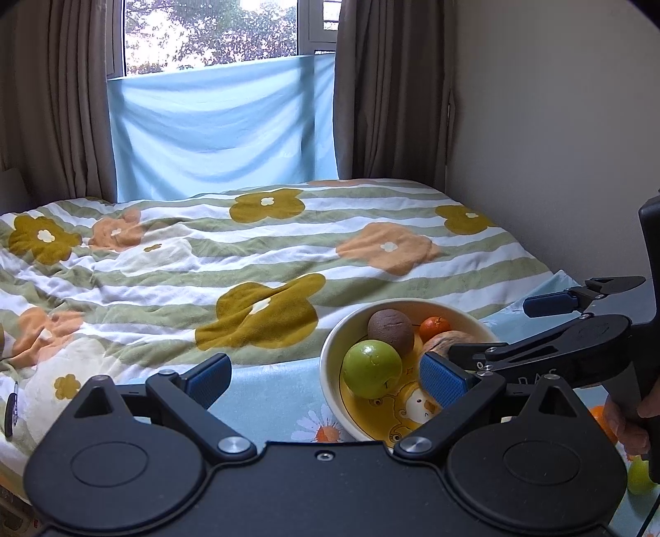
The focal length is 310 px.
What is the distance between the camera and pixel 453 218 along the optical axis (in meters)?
1.009

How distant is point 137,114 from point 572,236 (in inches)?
72.63

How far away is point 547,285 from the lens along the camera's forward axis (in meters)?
0.430

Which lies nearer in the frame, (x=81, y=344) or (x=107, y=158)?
(x=81, y=344)

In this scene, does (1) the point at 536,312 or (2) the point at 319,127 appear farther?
(2) the point at 319,127

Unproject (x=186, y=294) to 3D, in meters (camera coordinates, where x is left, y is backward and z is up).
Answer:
(0.338, -0.699, -0.019)

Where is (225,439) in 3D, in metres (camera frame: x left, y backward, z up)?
(0.023, -0.063, -0.036)

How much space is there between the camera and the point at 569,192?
736 mm

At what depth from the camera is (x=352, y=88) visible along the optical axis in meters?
1.156

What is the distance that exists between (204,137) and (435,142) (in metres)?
1.114

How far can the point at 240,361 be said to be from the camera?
0.524m

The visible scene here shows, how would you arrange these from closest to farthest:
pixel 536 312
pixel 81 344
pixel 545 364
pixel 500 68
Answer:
pixel 545 364 → pixel 536 312 → pixel 81 344 → pixel 500 68

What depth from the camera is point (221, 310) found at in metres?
0.665

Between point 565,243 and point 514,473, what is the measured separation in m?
1.095

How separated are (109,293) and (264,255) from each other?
45.8cm

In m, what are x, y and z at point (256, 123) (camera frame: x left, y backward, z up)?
(0.324, -1.290, 0.771)

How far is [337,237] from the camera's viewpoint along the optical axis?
89.6 cm

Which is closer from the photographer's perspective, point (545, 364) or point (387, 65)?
point (545, 364)

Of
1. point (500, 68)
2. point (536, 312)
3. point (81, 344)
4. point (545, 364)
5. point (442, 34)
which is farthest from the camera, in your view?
point (442, 34)

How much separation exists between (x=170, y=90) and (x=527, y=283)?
1.576 m

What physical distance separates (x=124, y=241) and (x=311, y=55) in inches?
45.21

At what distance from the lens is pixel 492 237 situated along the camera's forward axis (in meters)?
0.862

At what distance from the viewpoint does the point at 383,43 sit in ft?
3.368
